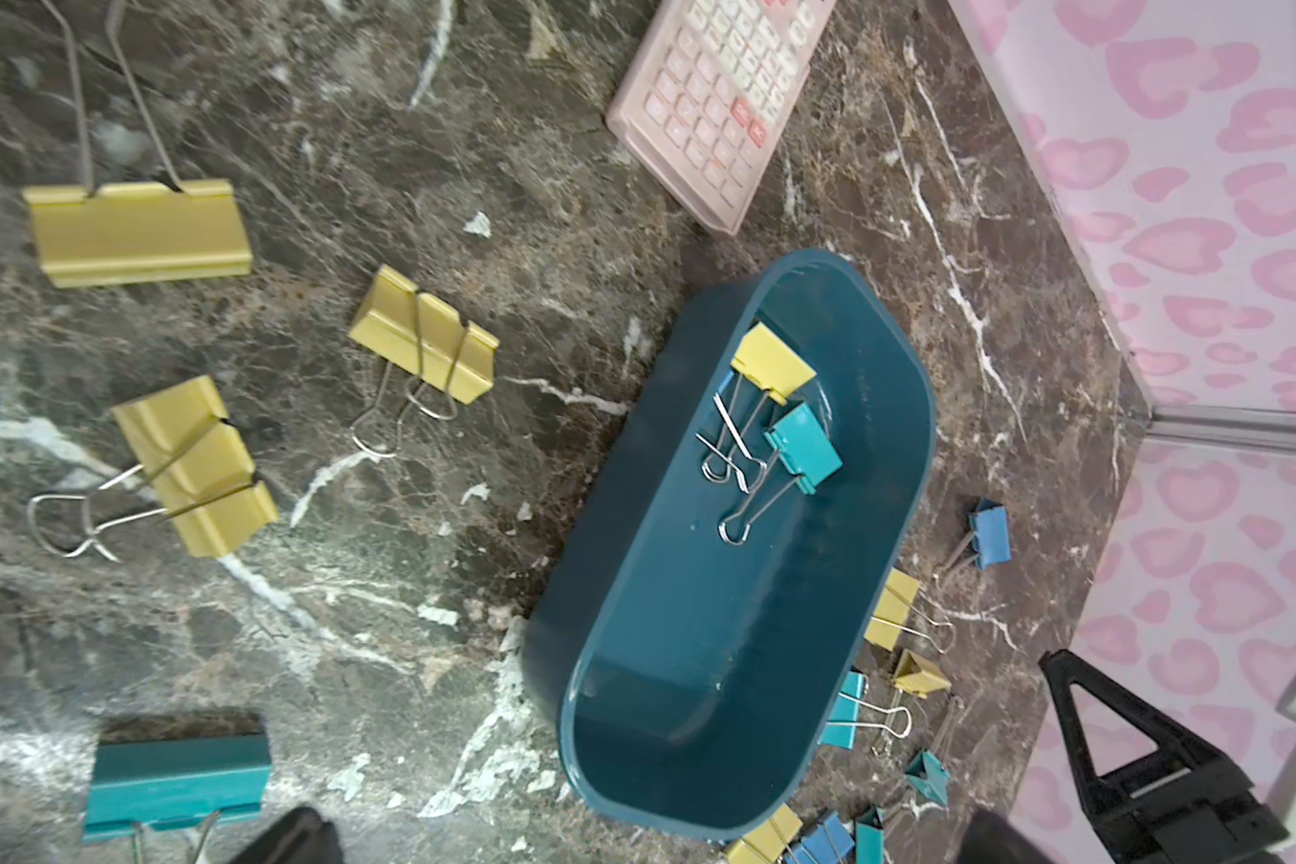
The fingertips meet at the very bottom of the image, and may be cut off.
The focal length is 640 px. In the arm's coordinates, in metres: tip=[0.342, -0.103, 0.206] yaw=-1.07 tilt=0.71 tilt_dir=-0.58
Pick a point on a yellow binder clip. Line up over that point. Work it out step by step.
Yellow binder clip: at (122, 231)
Going straight down, the gripper lands at: (337, 555)
Error right in the picture ~ -0.053 m
Error up in the picture ~ 0.103 m
Picture right, in the arm's axes = (cos(yaw), sin(yaw)) = (cos(-1.07), sin(-1.07)) = (0.480, -0.877)
Picture up, in the arm's axes = (-sin(yaw), cos(yaw)) = (0.877, 0.480)
Move = error right * picture right + error up * picture up = -0.053 * (0.480, -0.877) + 0.103 * (0.877, 0.480) = (0.065, 0.096) m
Target = tip + move = (0.342, -0.103) + (0.065, 0.096) = (0.407, -0.007) m
Length of the move = sqrt(0.065**2 + 0.096**2) = 0.116 m
Lined up to begin with (within 0.02 m)? 0.116 >= 0.02, so no
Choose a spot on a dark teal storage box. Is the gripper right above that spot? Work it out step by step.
Dark teal storage box: at (691, 645)
Going straight down, the gripper lands at: (337, 555)
Error right in the picture ~ 0.176 m
Error up in the picture ~ -0.077 m
Picture right, in the arm's axes = (cos(yaw), sin(yaw)) = (cos(-1.07), sin(-1.07)) = (0.480, -0.877)
Picture up, in the arm's axes = (-sin(yaw), cos(yaw)) = (0.877, 0.480)
Move = error right * picture right + error up * picture up = 0.176 * (0.480, -0.877) + (-0.077) * (0.877, 0.480) = (0.017, -0.191) m
Target = tip + move = (0.342, -0.103) + (0.017, -0.191) = (0.359, -0.294) m
Length of the move = sqrt(0.017**2 + (-0.191)**2) = 0.192 m
Lined up (within 0.02 m)? 0.192 >= 0.02, so no
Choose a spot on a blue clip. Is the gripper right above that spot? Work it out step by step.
Blue clip: at (161, 785)
Going straight down, the gripper lands at: (337, 555)
Error right in the picture ~ -0.060 m
Error up in the picture ~ -0.058 m
Picture right, in the arm's axes = (cos(yaw), sin(yaw)) = (cos(-1.07), sin(-1.07)) = (0.480, -0.877)
Picture up, in the arm's axes = (-sin(yaw), cos(yaw)) = (0.877, 0.480)
Move = error right * picture right + error up * picture up = -0.060 * (0.480, -0.877) + (-0.058) * (0.877, 0.480) = (-0.080, 0.025) m
Target = tip + move = (0.342, -0.103) + (-0.080, 0.025) = (0.262, -0.078) m
Length of the move = sqrt((-0.080)**2 + 0.025**2) = 0.084 m
Lined up (within 0.02 m)? 0.084 >= 0.02, so no
